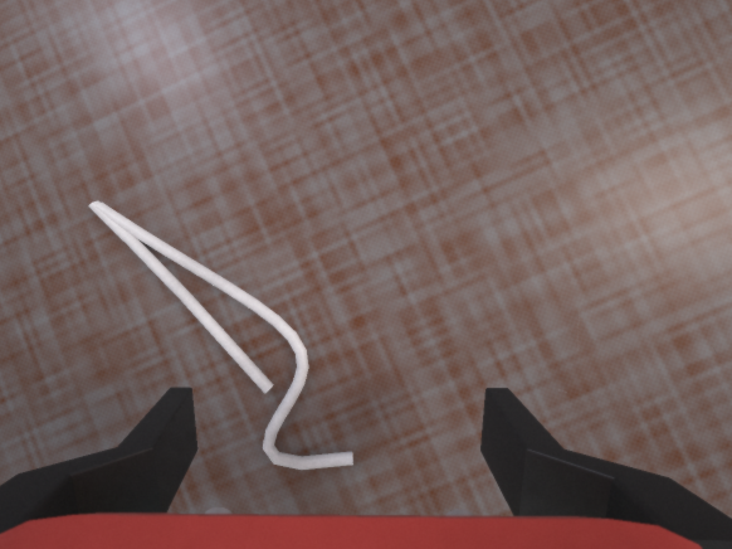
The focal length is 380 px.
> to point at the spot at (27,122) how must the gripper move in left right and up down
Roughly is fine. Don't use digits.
Left thirteen centimetres and up nine centimetres.
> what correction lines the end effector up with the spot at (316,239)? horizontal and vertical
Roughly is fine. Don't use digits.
Left one centimetre and up four centimetres.
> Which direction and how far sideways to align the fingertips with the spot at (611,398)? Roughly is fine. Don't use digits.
Right ten centimetres.
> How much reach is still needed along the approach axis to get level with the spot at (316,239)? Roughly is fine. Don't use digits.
Five centimetres.
